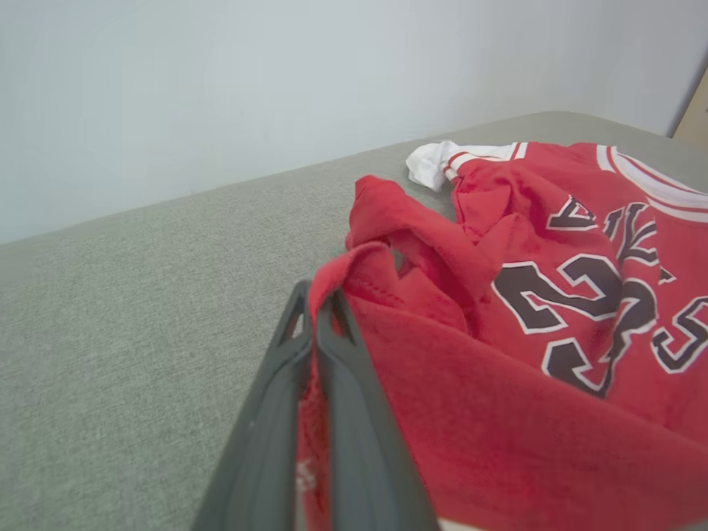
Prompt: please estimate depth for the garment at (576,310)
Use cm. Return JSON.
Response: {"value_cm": 20.6}

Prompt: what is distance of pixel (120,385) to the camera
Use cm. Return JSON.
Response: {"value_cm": 15.9}

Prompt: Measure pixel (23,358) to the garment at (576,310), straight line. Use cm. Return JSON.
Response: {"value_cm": 30.2}

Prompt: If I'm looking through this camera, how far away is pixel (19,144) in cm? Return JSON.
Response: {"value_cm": 36.5}

